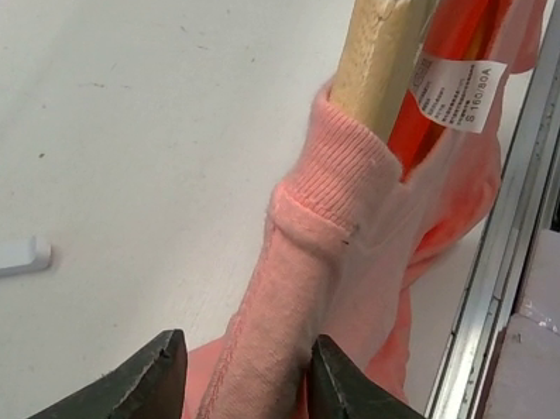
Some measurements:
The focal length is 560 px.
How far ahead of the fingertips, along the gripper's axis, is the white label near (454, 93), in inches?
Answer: 3.4
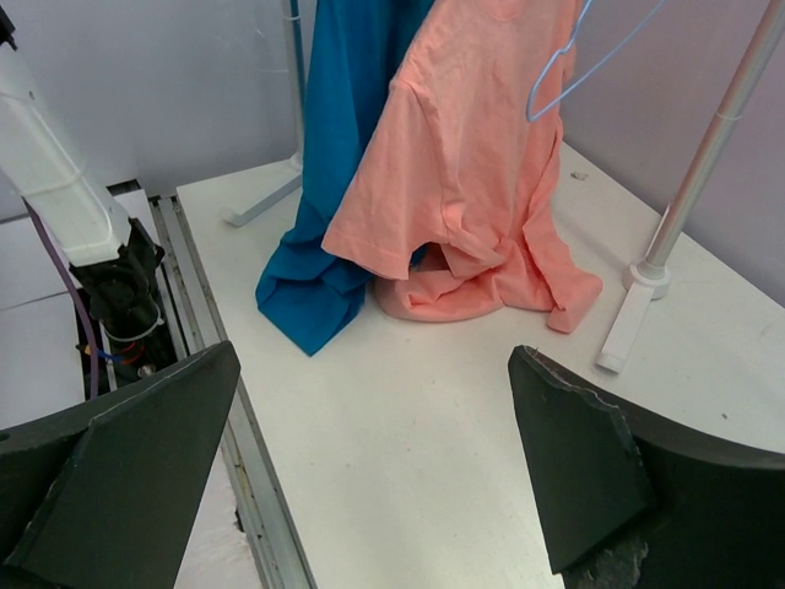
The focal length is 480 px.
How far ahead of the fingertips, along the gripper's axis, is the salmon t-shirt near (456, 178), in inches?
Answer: 13.0
